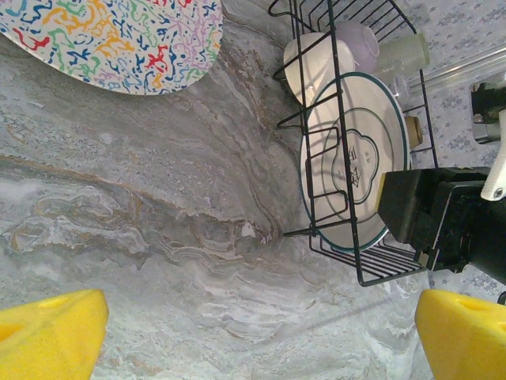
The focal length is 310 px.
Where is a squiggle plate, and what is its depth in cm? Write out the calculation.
Pixel: (129, 47)
Endpoints: (23, 47), (219, 47)
Size in the image = 219 − 23 = 196 px
Physical size ≈ 18.8 cm
Depth = focal length × physical size / size in the image = 310 × 18.8 / 196 = 29.7 cm
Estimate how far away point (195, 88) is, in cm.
34.5
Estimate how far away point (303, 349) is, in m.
0.394
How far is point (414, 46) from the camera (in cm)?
54.3
